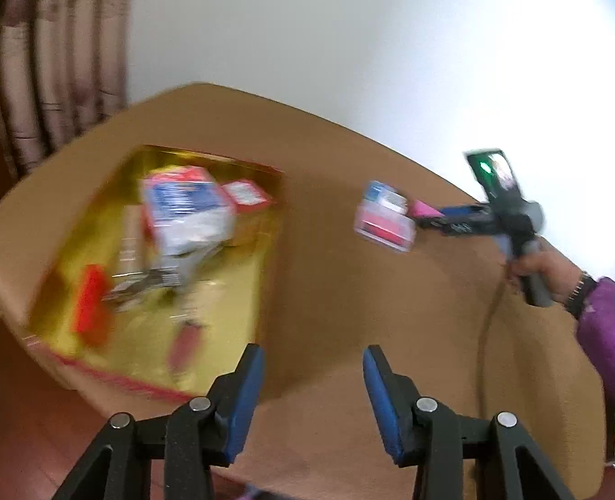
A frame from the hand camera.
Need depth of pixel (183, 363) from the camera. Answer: 0.196 meters
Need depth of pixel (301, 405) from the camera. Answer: 0.217 meters
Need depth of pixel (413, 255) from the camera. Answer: 0.369 meters
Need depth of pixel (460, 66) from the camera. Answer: 0.393 meters
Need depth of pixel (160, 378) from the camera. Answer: 0.182 meters
